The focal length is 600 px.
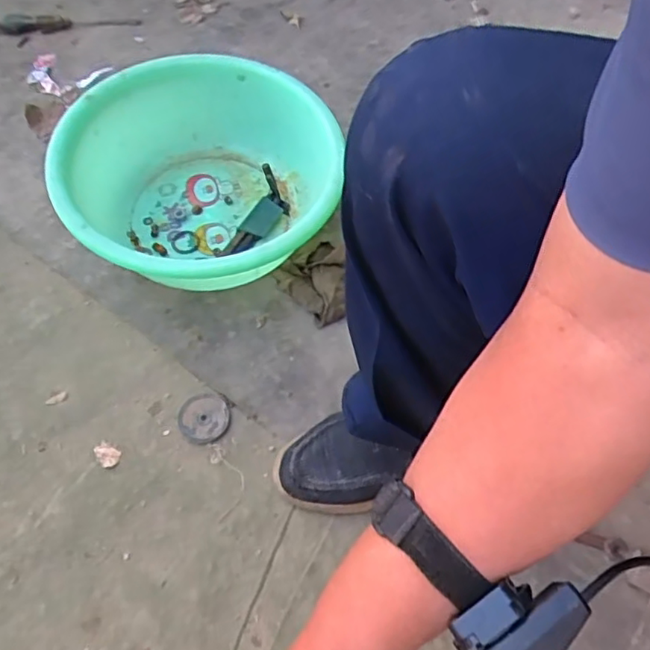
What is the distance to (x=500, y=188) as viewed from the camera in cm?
26.8

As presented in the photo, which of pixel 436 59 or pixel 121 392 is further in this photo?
pixel 121 392

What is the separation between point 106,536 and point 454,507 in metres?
0.47

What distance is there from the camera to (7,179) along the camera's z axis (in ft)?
2.76

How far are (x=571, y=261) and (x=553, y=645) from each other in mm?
173

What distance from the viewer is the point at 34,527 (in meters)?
0.62

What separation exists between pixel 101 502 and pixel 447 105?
55.1cm

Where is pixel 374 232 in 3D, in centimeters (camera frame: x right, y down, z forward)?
(2.8, -5.2, 33.5)

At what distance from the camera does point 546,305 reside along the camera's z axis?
0.27 meters

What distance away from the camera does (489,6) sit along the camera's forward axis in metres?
1.08

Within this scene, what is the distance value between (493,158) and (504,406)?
11.1 cm

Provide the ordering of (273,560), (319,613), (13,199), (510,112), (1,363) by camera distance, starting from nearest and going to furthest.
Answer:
(510,112), (319,613), (273,560), (1,363), (13,199)

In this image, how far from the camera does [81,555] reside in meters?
0.61

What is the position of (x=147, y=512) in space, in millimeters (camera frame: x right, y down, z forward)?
(-188, 198, 632)

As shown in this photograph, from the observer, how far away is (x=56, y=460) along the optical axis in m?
0.66

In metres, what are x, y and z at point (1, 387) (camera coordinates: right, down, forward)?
(-0.376, 0.073, 0.693)

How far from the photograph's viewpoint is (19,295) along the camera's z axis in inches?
29.66

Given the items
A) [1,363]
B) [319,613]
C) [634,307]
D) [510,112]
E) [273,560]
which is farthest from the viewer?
[1,363]

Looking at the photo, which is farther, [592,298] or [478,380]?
[478,380]

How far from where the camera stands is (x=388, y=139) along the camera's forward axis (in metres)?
0.28

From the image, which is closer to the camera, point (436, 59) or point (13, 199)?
point (436, 59)

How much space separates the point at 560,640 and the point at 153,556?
1.512ft

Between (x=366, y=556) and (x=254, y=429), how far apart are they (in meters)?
0.40
